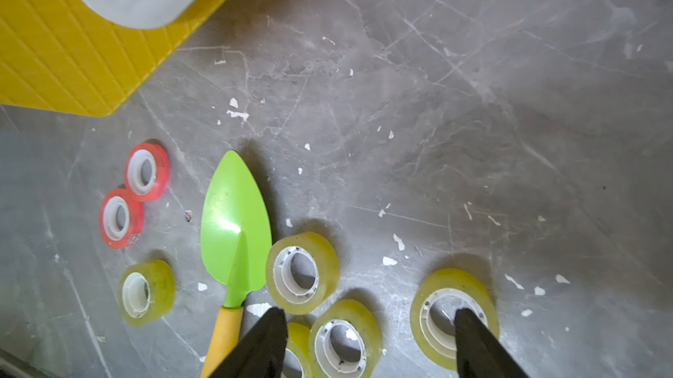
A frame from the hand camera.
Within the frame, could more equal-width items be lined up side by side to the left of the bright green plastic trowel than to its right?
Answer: no
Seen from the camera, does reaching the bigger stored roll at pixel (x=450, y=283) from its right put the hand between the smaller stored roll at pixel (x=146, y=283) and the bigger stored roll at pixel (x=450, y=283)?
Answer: no
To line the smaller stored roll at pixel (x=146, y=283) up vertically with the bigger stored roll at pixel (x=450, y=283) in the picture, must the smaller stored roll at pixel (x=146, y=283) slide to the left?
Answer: no
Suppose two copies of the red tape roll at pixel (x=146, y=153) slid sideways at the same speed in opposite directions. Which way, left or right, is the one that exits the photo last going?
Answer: right
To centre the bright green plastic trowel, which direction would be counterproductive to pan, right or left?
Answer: right
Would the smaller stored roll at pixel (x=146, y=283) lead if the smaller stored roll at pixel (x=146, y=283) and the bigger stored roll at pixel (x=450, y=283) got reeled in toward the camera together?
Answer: no
